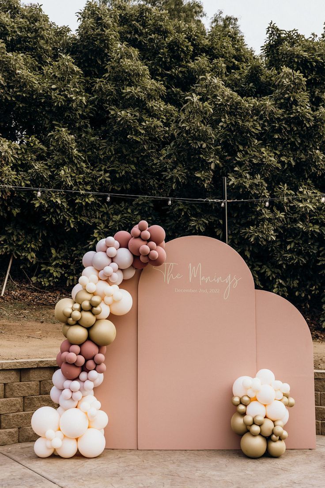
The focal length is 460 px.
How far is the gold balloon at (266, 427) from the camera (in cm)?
432.4
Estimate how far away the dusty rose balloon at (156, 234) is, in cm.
469.9
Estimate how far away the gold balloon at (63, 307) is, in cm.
448.8
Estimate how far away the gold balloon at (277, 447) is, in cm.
435.5
